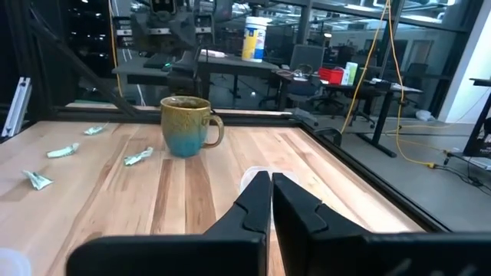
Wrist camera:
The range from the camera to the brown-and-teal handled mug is 48.0 cm.
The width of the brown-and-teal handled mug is 11.9 cm.
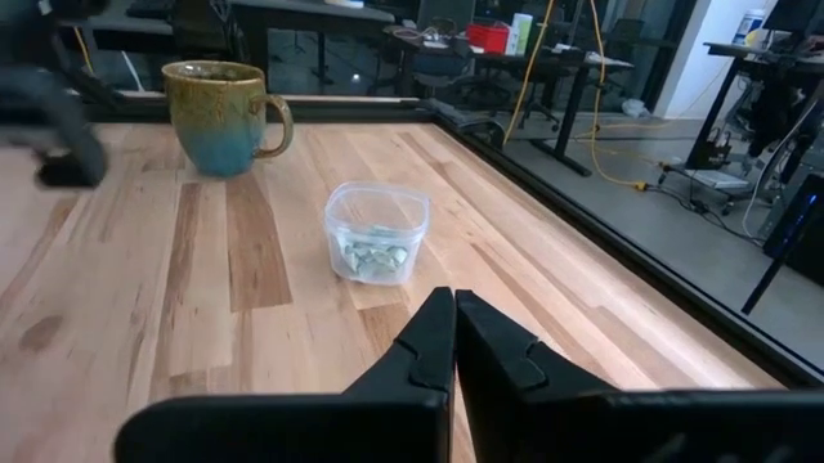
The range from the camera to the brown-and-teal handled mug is 41.2 cm.
